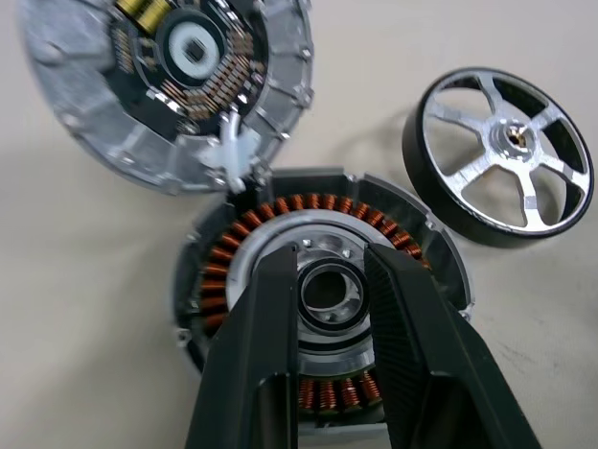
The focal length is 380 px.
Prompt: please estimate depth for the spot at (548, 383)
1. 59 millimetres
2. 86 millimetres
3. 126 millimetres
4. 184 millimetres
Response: 3.

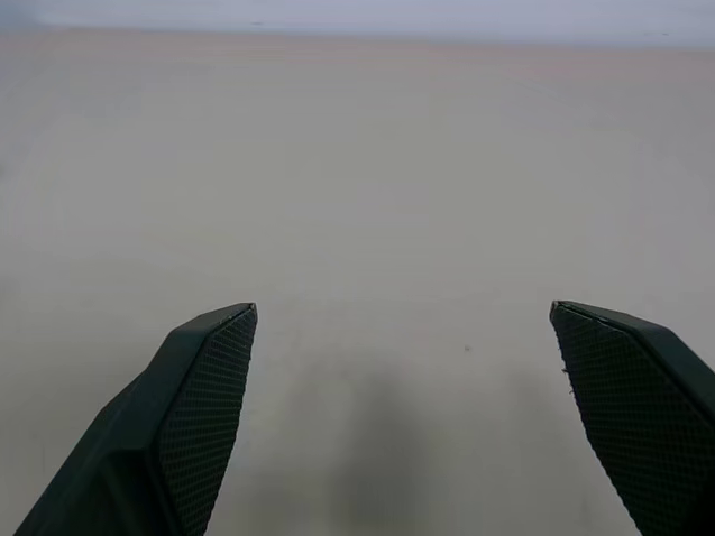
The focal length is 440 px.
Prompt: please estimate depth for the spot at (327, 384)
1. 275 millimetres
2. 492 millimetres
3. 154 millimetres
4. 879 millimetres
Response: 3.

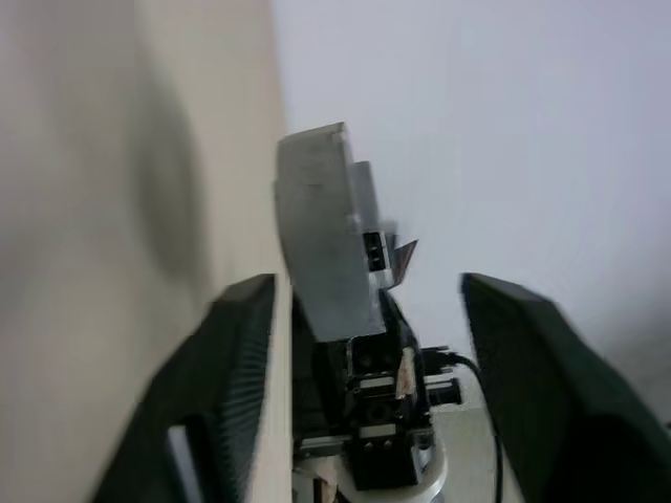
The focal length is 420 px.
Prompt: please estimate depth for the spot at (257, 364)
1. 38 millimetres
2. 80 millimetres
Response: 2.

